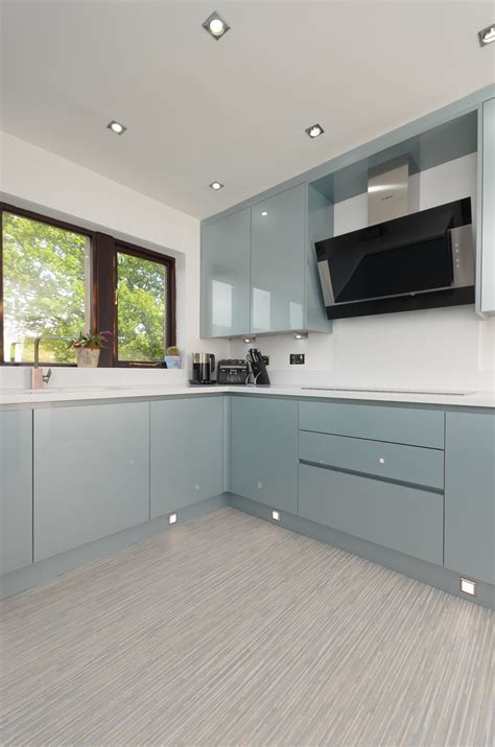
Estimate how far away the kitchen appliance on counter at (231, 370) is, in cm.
288.5
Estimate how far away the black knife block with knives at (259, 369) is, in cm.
290.4
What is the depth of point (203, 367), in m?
2.951
